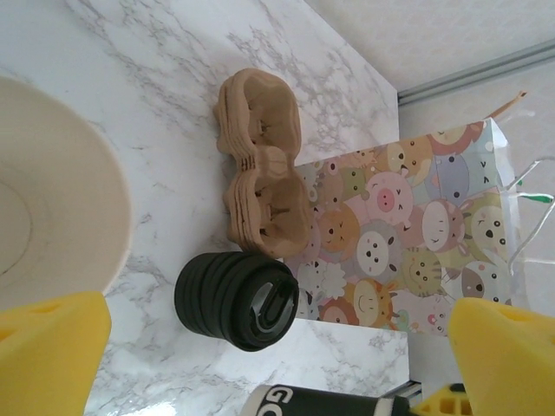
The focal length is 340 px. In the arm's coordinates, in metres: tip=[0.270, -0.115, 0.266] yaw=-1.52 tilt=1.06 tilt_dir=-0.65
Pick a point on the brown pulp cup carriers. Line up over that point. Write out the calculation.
Brown pulp cup carriers: pixel (260, 165)
Going straight down, the gripper lands at: (32, 287)
Offset right in the image ≈ 0.183 m
Offset up in the image ≈ 0.135 m
Image right, in the arm's axes = (cos(yaw), sin(yaw)) = (cos(-1.52), sin(-1.52)) = (0.051, -0.999)
Image up, in the arm's axes = (-sin(yaw), cos(yaw)) = (0.999, 0.051)
Move = offset right × image right + offset up × image up = 0.183 × (0.051, -0.999) + 0.135 × (0.999, 0.051) = (0.144, -0.176) m
Target = tip + move = (0.270, -0.115) + (0.144, -0.176) = (0.414, -0.291) m
Length of the move = √(0.144² + (-0.176)²) = 0.227 m
Lined up before moving (within 0.02 m)? 0.227 ≥ 0.02, so no
